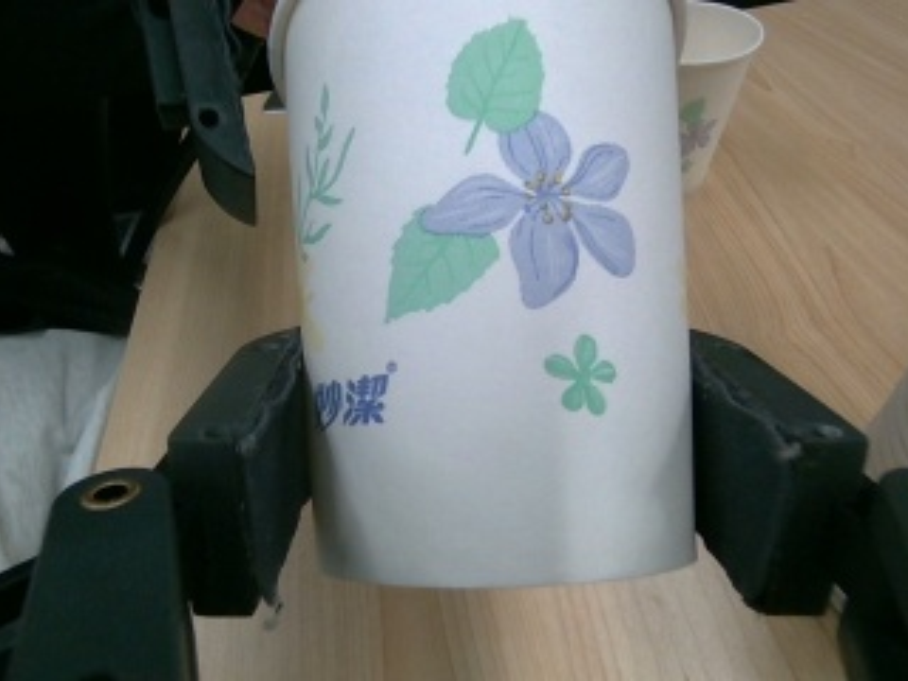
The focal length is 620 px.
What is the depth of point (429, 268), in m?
0.07
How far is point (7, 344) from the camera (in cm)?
30.7
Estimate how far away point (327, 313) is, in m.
0.08
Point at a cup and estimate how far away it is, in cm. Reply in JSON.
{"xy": [489, 285], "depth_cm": 7.0}
